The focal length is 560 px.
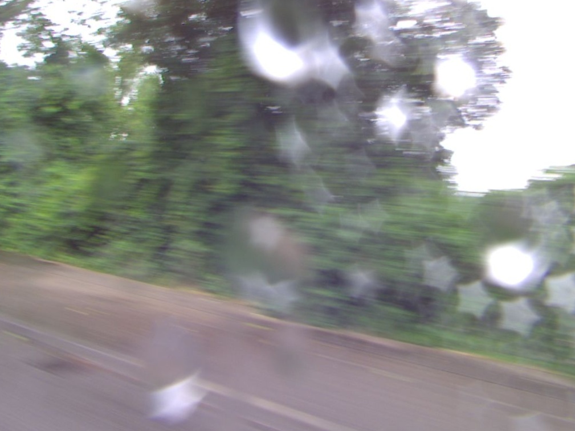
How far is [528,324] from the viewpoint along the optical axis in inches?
310

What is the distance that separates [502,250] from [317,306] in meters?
2.98

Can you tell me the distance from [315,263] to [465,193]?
10.6 feet

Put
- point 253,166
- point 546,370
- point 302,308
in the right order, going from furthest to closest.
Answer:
point 253,166
point 302,308
point 546,370

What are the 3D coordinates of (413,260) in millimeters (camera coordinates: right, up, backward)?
(1894, -651, -8271)

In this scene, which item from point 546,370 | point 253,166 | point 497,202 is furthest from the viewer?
point 253,166

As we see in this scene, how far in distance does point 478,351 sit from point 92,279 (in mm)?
7170

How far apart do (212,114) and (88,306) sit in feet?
16.1

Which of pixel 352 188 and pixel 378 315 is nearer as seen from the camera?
pixel 378 315

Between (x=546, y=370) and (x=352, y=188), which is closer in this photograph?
(x=546, y=370)

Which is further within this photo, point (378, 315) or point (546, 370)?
point (378, 315)

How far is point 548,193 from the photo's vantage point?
304 inches

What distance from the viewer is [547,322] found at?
24.6 feet

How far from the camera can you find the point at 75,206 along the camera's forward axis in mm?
13197

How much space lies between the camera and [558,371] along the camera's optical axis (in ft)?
23.4

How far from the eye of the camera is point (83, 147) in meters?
17.6

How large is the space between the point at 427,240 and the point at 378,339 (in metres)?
1.62

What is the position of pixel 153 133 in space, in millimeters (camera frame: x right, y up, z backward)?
(-2852, 1685, -12460)

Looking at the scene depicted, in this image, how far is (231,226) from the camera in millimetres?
11053

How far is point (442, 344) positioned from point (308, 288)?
7.12 ft

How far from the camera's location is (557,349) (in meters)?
7.26

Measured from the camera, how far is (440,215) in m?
8.80

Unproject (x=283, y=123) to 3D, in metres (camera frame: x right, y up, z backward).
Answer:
(-0.05, 1.71, -11.05)
